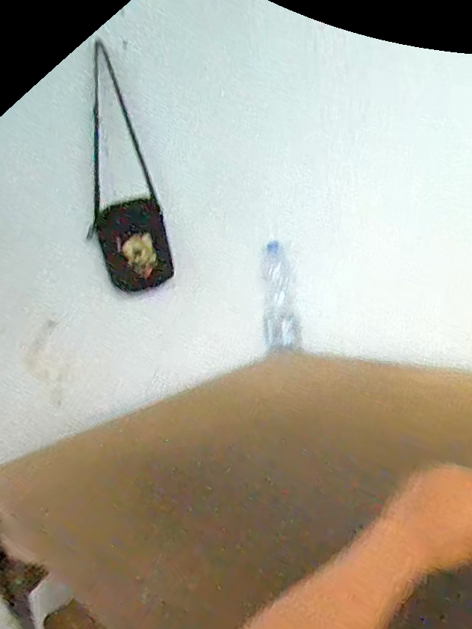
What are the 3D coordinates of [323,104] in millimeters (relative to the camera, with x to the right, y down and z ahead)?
(223, -539, 1207)

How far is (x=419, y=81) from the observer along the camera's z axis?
112.1 cm

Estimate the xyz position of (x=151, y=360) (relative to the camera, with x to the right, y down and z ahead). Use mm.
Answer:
(-228, 125, 1276)

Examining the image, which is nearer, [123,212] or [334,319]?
[123,212]

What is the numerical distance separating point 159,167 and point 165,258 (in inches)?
8.46

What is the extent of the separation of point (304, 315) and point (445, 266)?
15.57 inches

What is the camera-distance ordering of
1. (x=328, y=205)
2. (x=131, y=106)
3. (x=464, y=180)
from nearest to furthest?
1. (x=131, y=106)
2. (x=464, y=180)
3. (x=328, y=205)

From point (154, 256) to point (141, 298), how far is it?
107mm

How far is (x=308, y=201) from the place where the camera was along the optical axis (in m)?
1.293

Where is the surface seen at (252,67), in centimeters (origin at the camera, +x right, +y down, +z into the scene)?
(3.9, -59.6, 113.5)

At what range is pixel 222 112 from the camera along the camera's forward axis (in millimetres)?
1145

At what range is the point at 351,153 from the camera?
122.2cm

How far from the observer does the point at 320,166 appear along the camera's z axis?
128.4cm

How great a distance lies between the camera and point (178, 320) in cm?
128.0

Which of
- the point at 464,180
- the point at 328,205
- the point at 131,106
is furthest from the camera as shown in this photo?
the point at 328,205

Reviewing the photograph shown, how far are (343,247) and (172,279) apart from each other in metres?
0.483

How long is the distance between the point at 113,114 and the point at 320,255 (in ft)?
2.118

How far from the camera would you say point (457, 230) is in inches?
46.71

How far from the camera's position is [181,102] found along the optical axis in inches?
42.85

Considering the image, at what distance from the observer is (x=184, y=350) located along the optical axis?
51.73 inches

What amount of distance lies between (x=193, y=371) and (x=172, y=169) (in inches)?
22.79

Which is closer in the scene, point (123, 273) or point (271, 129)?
point (123, 273)

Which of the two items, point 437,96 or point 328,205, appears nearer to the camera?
point 437,96
